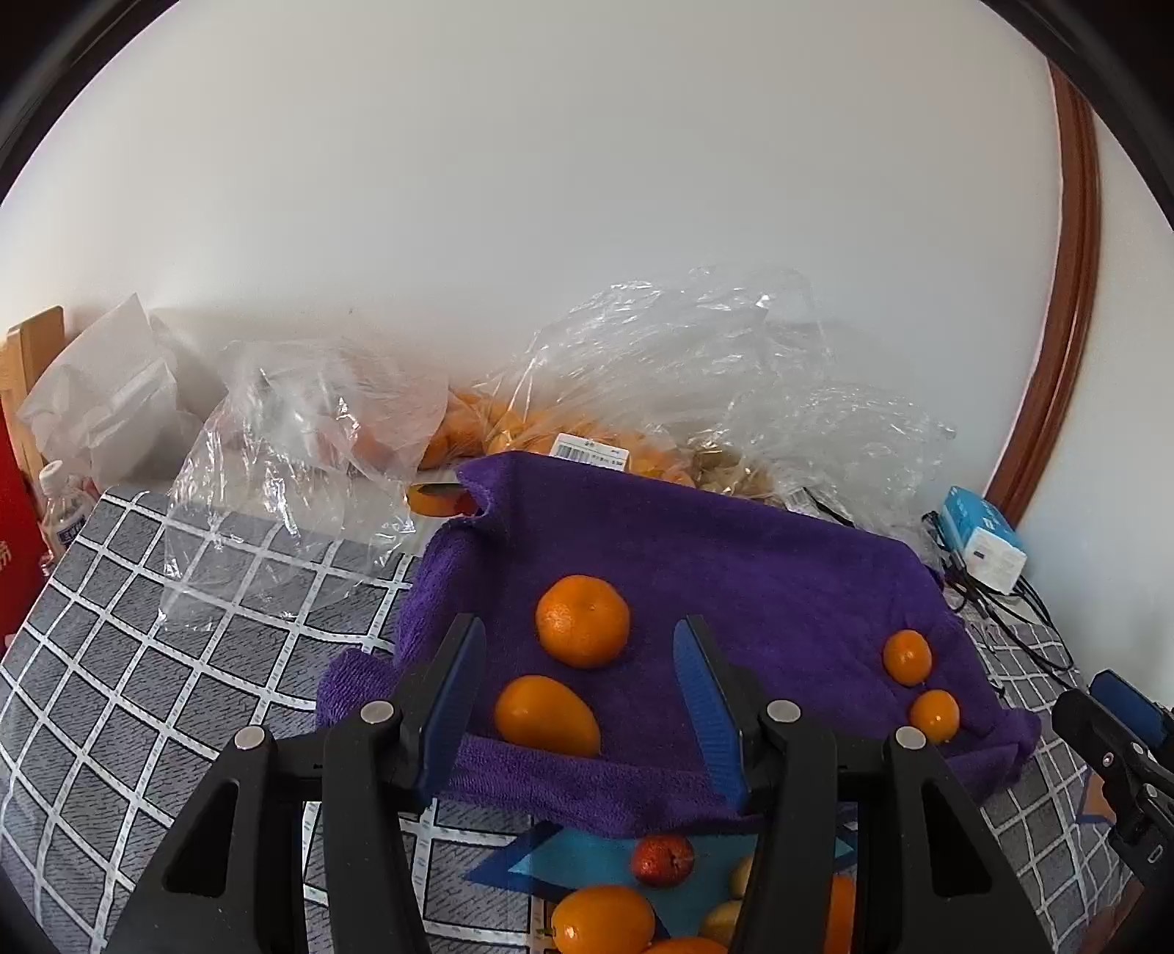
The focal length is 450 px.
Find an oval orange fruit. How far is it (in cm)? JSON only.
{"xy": [580, 617], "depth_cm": 18.7}
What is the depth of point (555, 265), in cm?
35.2
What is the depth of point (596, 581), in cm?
20.0
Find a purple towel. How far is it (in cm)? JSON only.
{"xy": [800, 601], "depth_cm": 26.8}
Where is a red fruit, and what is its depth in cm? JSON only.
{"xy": [662, 859], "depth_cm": 11.9}
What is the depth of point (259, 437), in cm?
23.1
